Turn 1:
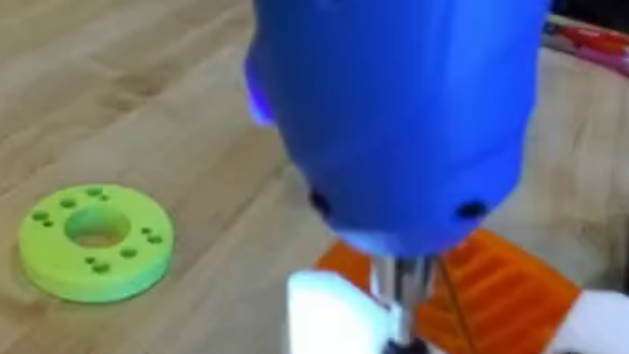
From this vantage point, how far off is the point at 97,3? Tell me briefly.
0.686 m from the camera.
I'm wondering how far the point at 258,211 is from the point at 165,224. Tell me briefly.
Around 0.078 m, point to point.
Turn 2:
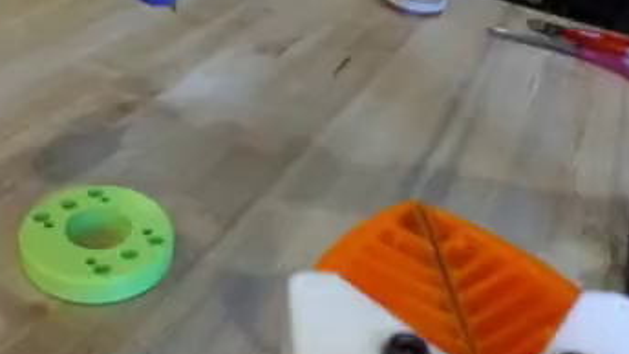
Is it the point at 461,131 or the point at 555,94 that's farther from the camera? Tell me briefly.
The more distant is the point at 555,94.
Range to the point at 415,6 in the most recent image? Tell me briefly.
That's 0.803 m.
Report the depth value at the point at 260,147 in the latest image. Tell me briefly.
Depth: 0.520 m.
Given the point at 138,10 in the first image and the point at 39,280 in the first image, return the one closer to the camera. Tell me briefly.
Going with the point at 39,280 in the first image.
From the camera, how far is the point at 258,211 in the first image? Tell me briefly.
Close to 0.452 m.
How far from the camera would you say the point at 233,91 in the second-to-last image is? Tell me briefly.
I'd estimate 0.585 m.
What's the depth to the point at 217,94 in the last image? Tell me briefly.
Its depth is about 0.576 m.
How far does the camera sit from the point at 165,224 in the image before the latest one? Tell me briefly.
That's 0.393 m.
